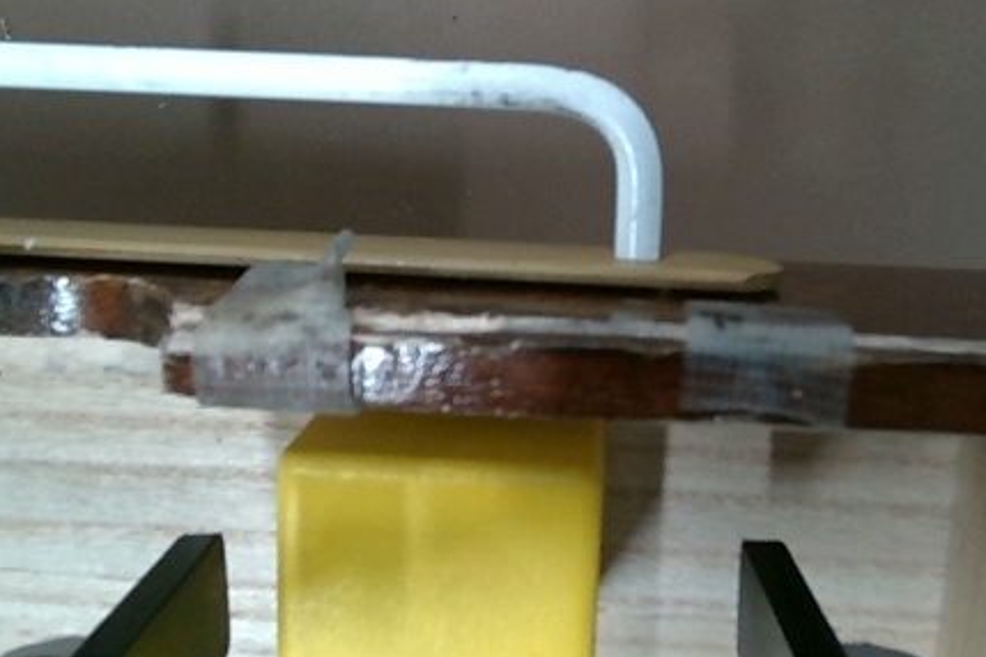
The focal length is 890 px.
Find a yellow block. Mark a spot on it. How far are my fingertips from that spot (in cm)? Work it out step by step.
Where the fingertips would meet: at (491, 563), depth ≈ 16.4 cm
Yellow block: at (442, 586), depth ≈ 13.7 cm
Forward = object depth - fingertip depth = 13.7 - 16.4 = -2.7 cm
Right of the fingertips ≈ -0.6 cm
Down from the fingertips ≈ -0.6 cm
Distance = sqrt(forward^2 + right^2 + down^2) = sqrt((-2.7)^2 + (-0.6)^2 + (-0.6)^2) = 2.8 cm
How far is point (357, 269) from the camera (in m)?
0.13
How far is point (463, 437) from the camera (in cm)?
14.1
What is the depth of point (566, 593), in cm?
13.7
